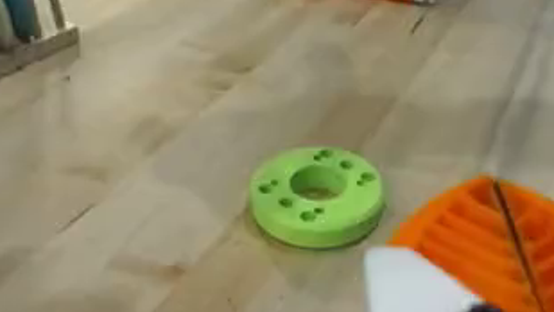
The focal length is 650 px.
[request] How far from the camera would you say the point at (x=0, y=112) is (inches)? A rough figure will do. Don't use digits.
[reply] Twenty-two inches.
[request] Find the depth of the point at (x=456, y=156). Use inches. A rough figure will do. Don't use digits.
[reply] Nineteen inches.
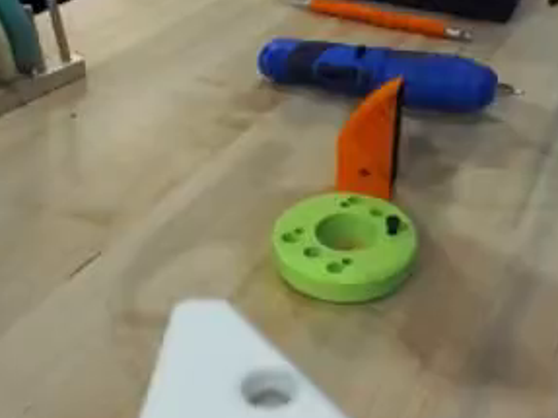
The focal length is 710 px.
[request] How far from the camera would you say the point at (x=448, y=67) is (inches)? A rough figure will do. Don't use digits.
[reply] Twenty-two inches.
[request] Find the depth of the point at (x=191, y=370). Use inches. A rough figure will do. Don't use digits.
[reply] Six inches.
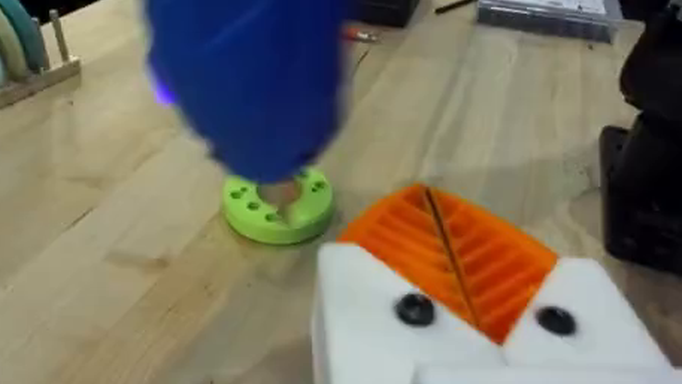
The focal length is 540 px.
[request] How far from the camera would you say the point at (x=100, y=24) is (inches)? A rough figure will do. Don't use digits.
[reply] Twenty-eight inches.
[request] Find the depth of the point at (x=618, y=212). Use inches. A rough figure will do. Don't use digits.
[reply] Eighteen inches.
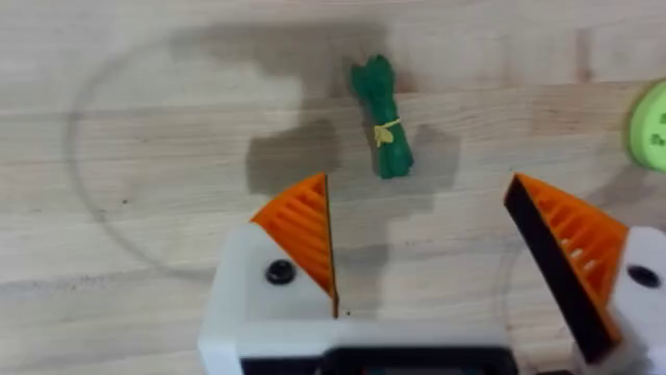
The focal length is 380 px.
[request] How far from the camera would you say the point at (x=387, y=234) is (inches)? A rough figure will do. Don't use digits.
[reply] Fourteen inches.
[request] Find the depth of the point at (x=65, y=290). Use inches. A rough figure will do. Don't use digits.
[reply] Thirteen inches.
